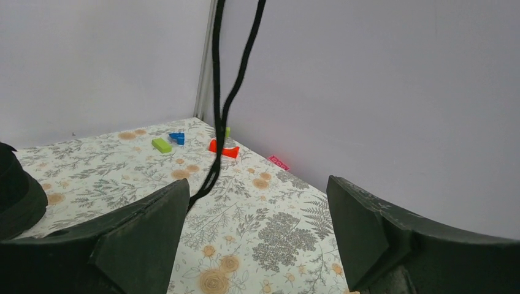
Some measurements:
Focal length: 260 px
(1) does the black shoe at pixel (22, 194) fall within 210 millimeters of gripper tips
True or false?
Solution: false
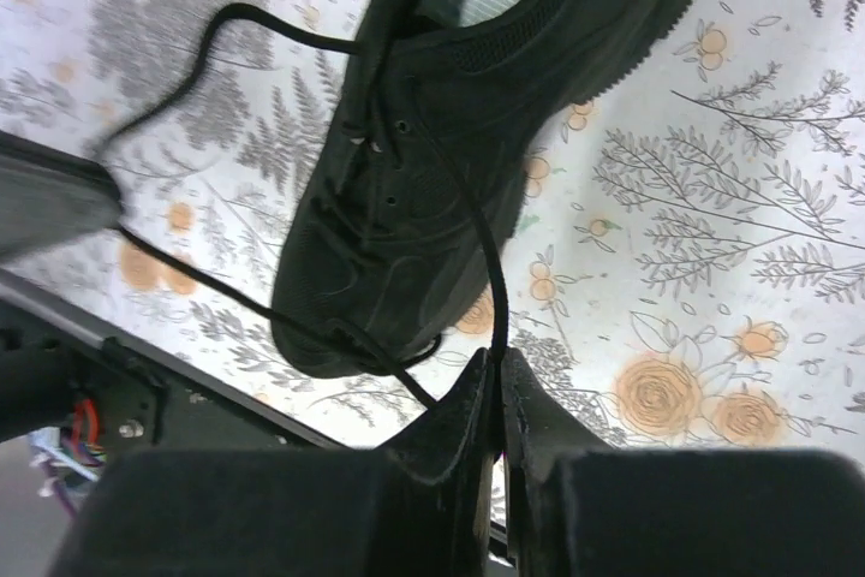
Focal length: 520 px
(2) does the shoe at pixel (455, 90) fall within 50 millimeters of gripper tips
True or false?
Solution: false
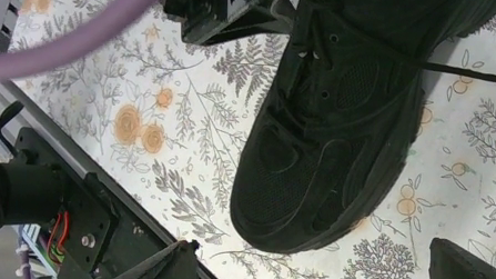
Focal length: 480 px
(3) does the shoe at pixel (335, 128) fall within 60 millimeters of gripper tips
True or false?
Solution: false
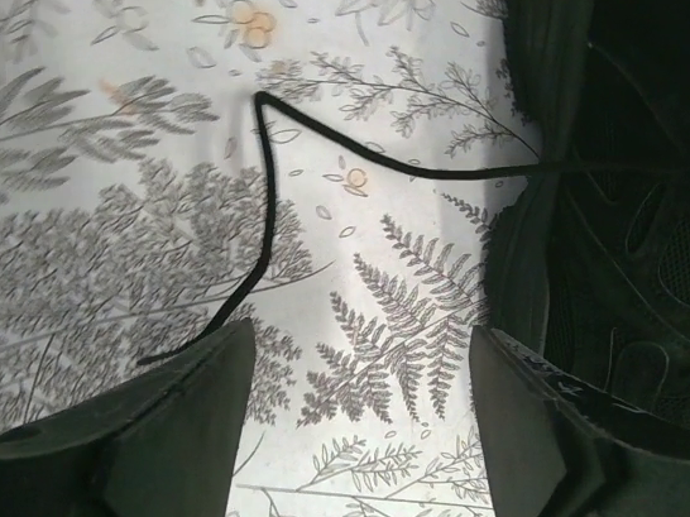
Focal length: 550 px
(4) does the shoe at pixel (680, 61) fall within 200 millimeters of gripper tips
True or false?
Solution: true
